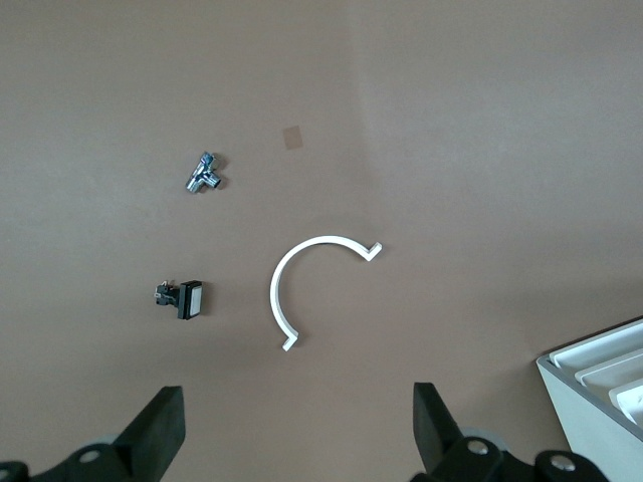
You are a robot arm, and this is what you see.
Not the pixel distance, the real one: how far is the surface at <191, 442> from the surface at <474, 147>? Answer in millimeters. Answer: 597
Estimate how far from the lens the surface at <461, 359> is. Answer in millimeters. Answer: 558
At what distance from the camera does the surface at <430, 223> appear? Answer in millimeters. Answer: 543
Find the distance between the surface at <191, 442> and the camera. Answer in millimeters. Answer: 584
